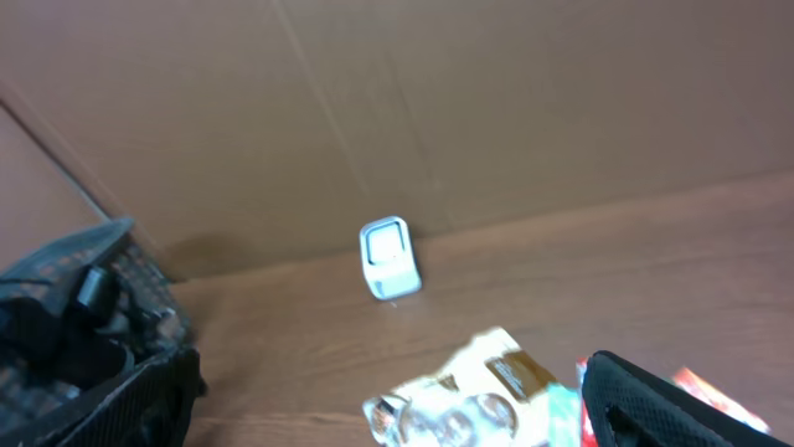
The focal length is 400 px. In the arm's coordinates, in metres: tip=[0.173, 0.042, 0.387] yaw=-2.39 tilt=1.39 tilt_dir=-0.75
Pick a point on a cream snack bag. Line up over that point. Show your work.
Cream snack bag: pixel (473, 405)
Going straight down, the gripper lands: below the image
Error right in the image ≈ -0.048 m
Error up in the image ≈ 0.211 m
Image right, in the arm's axes = (cos(yaw), sin(yaw)) = (cos(-2.39), sin(-2.39)) = (-0.731, -0.683)
Image up, in the arm's axes = (-sin(yaw), cos(yaw)) = (0.683, -0.731)
Move = error right × image right + error up × image up = -0.048 × (-0.731, -0.683) + 0.211 × (0.683, -0.731) = (0.179, -0.121) m
Goal = tip + move = (0.173, 0.042) + (0.179, -0.121) = (0.352, -0.079) m
Distance to move = √(0.179² + (-0.121)²) = 0.216 m
Lined up before the move (within 0.02 m)? 0.216 ≥ 0.02, so no
